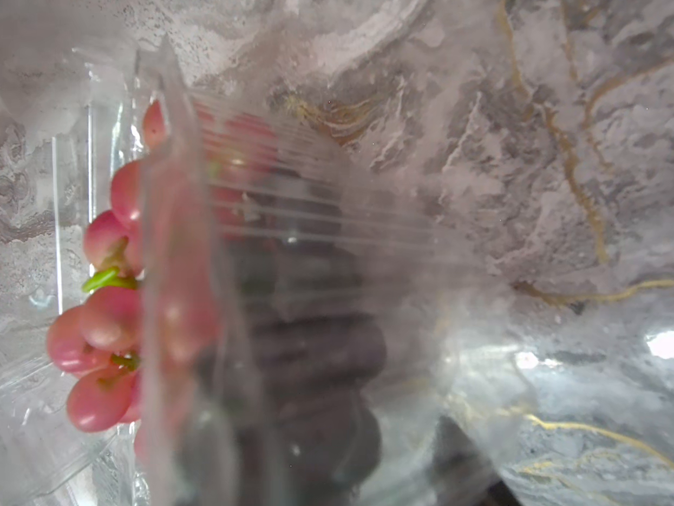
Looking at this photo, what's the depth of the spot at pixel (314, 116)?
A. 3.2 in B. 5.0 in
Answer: B
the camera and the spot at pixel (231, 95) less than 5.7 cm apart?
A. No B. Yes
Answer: A
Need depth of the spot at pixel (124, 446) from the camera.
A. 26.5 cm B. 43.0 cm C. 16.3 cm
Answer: A
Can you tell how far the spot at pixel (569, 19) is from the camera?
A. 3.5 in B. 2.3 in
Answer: A
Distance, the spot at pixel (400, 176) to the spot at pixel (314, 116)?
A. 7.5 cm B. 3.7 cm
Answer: B
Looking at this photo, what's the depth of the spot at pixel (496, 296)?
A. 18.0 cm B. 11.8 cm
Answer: B
